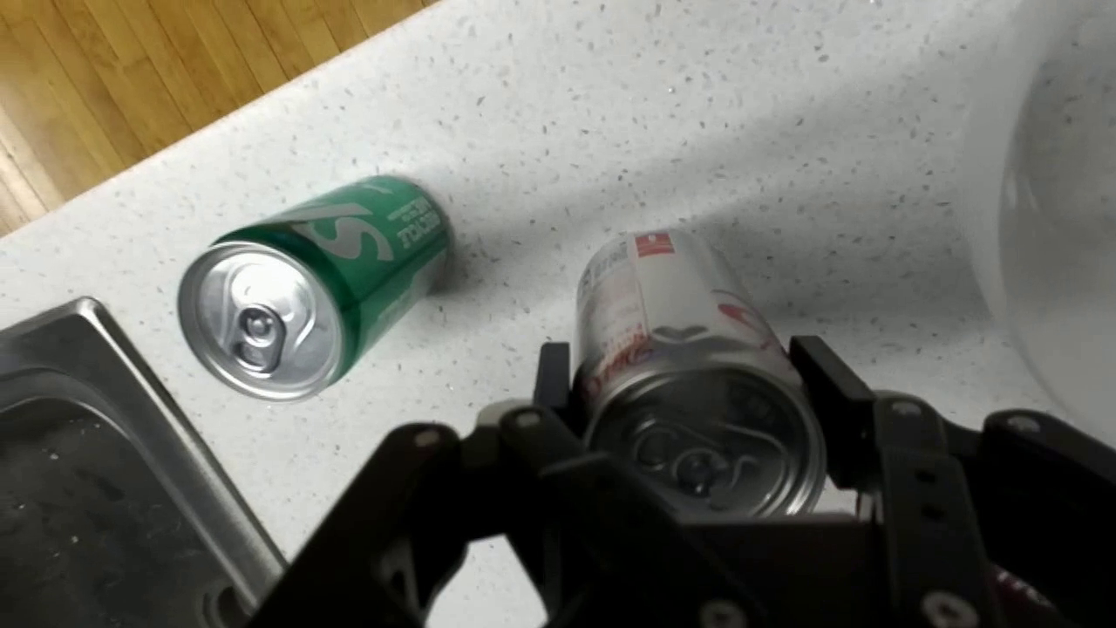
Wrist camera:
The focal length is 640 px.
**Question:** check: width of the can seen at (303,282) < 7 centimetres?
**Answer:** yep

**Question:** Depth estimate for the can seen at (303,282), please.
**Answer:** ~7.4 inches

